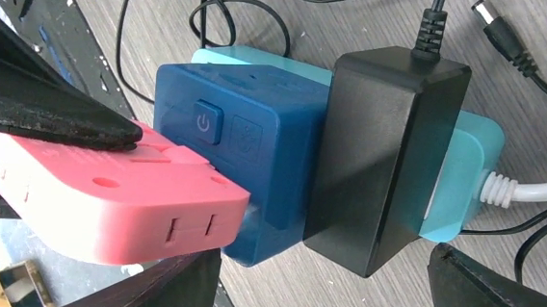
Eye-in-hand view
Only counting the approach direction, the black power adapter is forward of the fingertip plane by 0.3 in.
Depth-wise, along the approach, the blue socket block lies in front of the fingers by 0.6 in.
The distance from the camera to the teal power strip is 5.9 in.
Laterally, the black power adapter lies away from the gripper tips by 0.7 in to the right.
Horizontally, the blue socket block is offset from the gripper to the left.
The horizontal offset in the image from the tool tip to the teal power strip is 2.0 in to the right.
